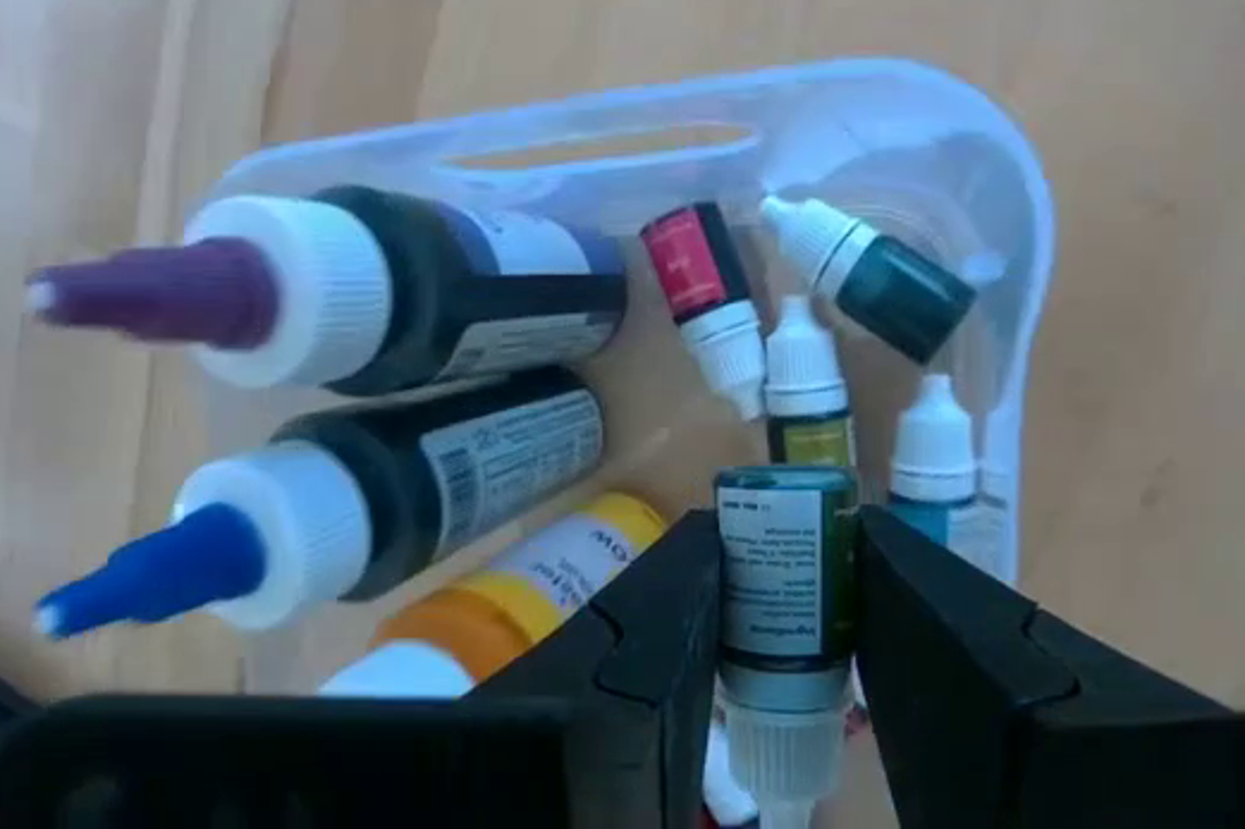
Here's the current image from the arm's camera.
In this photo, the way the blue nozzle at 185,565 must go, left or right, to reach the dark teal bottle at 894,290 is right.
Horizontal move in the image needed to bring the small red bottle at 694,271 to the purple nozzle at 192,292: left.
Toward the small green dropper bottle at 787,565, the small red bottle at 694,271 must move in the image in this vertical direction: down.
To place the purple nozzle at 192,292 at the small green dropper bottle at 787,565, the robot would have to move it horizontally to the right in the image.
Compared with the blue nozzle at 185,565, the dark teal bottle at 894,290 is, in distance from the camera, farther.
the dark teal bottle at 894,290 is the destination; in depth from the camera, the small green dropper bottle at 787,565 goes farther
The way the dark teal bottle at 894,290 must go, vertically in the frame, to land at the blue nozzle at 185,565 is down.
